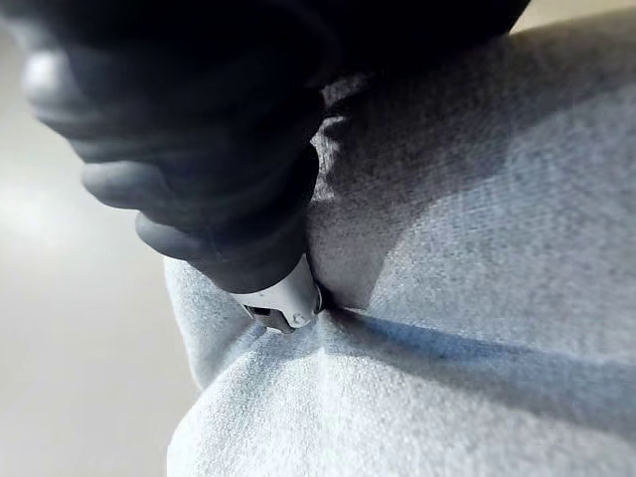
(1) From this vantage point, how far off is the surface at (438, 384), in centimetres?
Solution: 7.2 cm
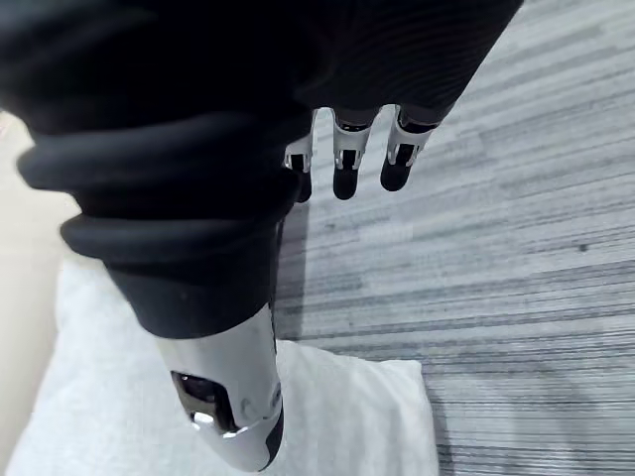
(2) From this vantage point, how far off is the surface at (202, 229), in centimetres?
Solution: 5.2 cm
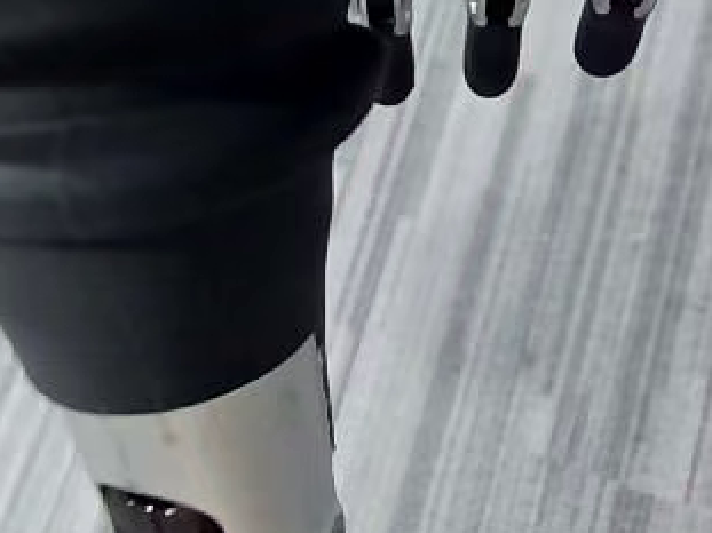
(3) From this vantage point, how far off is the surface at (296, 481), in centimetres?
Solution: 6.9 cm
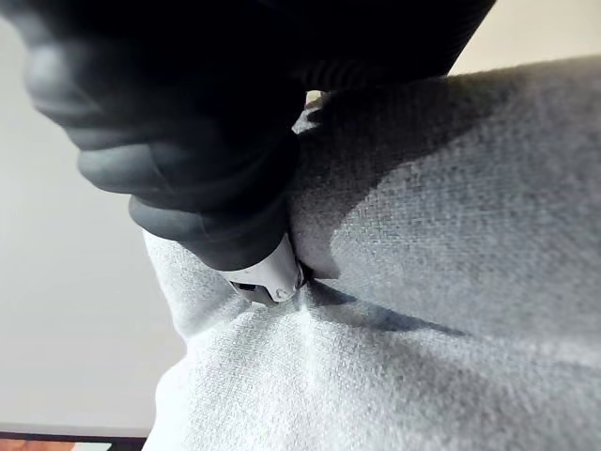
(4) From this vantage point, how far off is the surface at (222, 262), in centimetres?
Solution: 7.2 cm
